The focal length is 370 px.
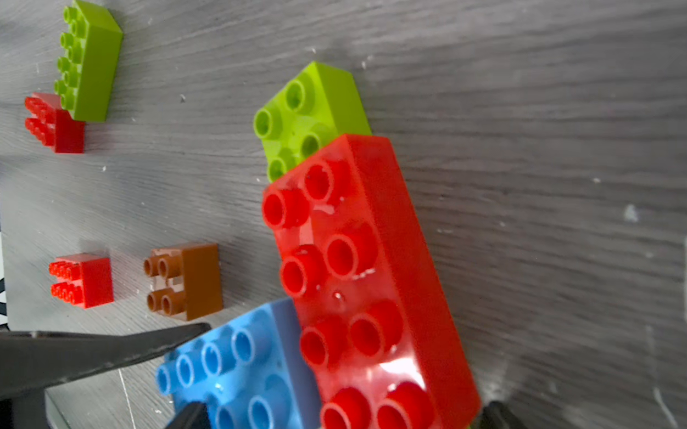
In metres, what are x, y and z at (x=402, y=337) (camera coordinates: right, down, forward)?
(0.013, 0.025, 0.081)

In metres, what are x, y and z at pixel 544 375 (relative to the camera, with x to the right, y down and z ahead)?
(0.052, 0.039, 0.095)

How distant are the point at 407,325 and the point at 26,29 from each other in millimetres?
516

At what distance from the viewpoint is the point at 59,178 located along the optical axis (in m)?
0.36

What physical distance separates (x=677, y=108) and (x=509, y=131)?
33 mm

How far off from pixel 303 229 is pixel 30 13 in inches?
18.09

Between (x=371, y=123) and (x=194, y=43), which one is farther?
(x=194, y=43)

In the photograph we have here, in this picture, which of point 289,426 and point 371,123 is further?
point 371,123

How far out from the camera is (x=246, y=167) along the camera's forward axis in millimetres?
167

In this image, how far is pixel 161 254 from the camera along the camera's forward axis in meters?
0.18

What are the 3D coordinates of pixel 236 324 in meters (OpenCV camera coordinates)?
(-0.030, 0.029, 0.104)

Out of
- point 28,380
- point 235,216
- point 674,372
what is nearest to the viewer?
point 674,372

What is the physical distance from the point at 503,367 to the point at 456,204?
44 millimetres

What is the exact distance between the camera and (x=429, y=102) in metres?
0.11

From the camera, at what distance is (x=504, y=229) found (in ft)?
0.32

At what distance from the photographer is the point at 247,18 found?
0.511 ft

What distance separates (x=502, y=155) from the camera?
9.6 centimetres

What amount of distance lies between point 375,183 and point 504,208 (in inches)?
1.43

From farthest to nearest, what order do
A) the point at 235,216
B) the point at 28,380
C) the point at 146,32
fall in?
1. the point at 146,32
2. the point at 235,216
3. the point at 28,380

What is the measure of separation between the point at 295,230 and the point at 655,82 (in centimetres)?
8.5

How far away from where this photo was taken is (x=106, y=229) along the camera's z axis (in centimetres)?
28.7

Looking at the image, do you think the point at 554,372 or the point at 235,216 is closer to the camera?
the point at 554,372

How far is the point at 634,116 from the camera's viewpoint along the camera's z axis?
7.8cm
